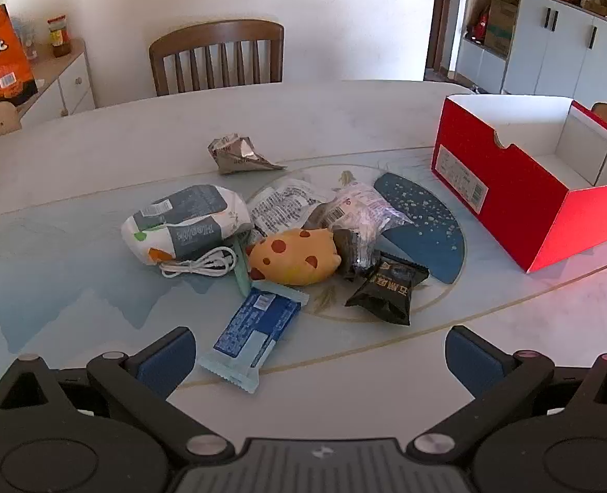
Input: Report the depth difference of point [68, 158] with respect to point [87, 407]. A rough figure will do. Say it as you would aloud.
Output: Four hundred twenty-eight millimetres.
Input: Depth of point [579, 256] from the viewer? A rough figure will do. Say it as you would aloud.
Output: Three hundred sixty-eight millimetres.
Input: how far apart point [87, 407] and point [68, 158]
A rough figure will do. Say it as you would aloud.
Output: Five hundred fifty-six millimetres.
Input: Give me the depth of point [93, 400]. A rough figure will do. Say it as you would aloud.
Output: Eighty-three millimetres.
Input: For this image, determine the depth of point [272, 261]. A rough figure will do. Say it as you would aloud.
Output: Three hundred two millimetres.
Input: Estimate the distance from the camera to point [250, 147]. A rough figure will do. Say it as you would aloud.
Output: Four hundred fifty-five millimetres.
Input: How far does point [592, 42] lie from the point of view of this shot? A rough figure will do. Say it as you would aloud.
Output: One thousand four hundred eighty-three millimetres.
